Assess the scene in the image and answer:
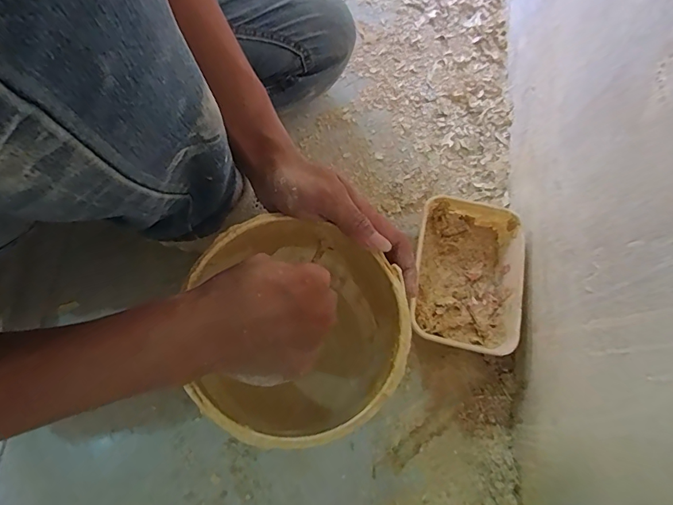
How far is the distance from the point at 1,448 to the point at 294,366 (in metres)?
0.376

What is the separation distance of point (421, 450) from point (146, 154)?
43.8 centimetres

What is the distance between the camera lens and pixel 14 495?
42.0cm

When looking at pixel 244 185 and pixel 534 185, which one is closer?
pixel 244 185

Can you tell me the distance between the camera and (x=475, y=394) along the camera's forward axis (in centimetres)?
51.4

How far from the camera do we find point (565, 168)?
48.4 centimetres

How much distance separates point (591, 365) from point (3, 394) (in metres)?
0.437

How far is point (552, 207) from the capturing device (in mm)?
498

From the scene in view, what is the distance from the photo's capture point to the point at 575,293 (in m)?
0.438

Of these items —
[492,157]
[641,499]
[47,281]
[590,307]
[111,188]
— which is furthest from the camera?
[492,157]

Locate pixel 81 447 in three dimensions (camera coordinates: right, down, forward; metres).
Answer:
(-0.272, 0.208, 0.440)

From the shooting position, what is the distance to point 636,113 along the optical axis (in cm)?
40.0

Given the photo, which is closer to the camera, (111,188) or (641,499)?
(111,188)

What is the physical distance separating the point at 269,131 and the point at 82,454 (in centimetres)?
38.9

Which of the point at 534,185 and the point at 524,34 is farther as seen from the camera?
the point at 524,34

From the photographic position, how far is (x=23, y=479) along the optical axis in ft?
1.392

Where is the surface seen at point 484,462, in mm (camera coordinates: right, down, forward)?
(156, 226, 487)

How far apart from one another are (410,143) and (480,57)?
0.196m

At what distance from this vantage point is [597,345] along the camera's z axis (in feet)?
1.297

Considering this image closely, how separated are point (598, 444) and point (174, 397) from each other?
40.5 centimetres

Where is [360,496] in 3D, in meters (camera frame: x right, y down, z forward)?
(0.024, 0.261, 0.472)

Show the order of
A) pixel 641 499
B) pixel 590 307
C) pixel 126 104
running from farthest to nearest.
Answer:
pixel 590 307 > pixel 641 499 > pixel 126 104

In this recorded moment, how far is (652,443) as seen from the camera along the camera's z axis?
12.92 inches
